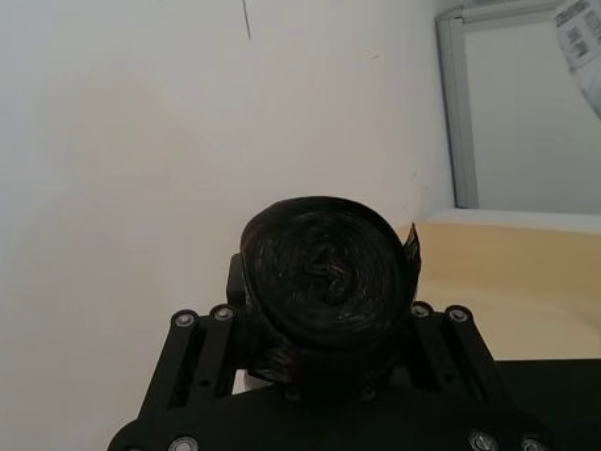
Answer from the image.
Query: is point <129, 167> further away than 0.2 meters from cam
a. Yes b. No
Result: a
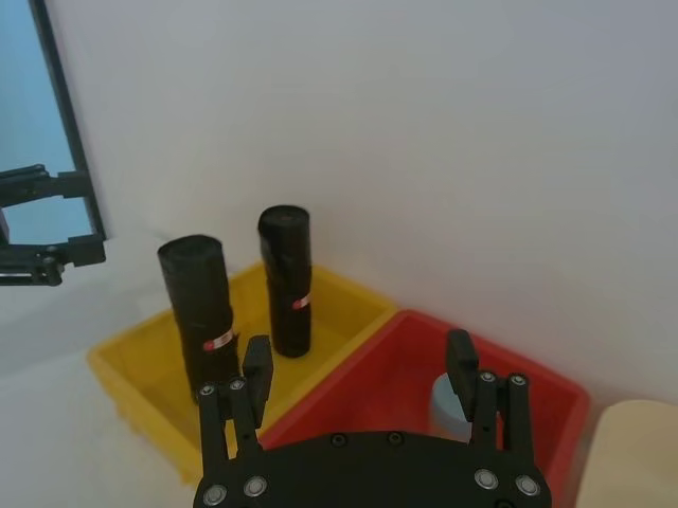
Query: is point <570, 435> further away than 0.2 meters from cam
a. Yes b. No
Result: a
